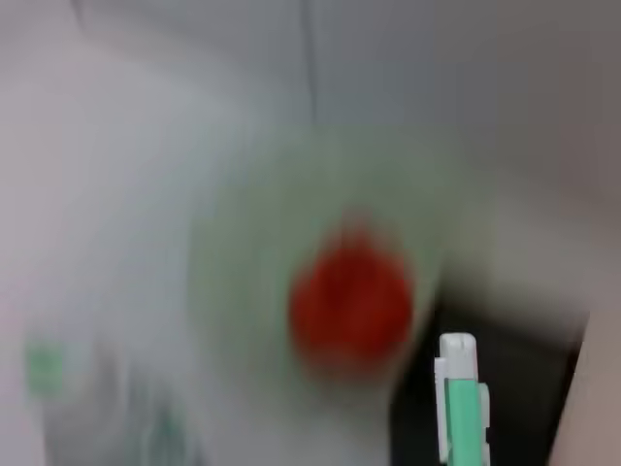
am i right that point 173,249 is further from camera than point 606,382
(1) No (2) Yes
(2) Yes
What is the depth value of point 233,440?
(1) 21.9 centimeters (2) 36.3 centimeters (3) 13.2 centimeters
(2) 36.3 centimeters
What is the distance between the camera and point 421,231?
(1) 43.8 centimeters (2) 23.0 centimeters
(1) 43.8 centimeters
Please tell me the depth of point 186,174 as seen from the camera.
(1) 104.9 centimeters (2) 51.2 centimeters
(2) 51.2 centimeters
Need depth of point 322,37 from the camera.
(1) 78.9 centimeters (2) 177.7 centimeters (3) 118.4 centimeters (4) 52.6 centimeters
(4) 52.6 centimeters
How far back from the lens is point 410,85?
(1) 49.6 centimeters (2) 17.7 centimeters (3) 29.7 centimeters (4) 82.9 centimeters
(1) 49.6 centimeters
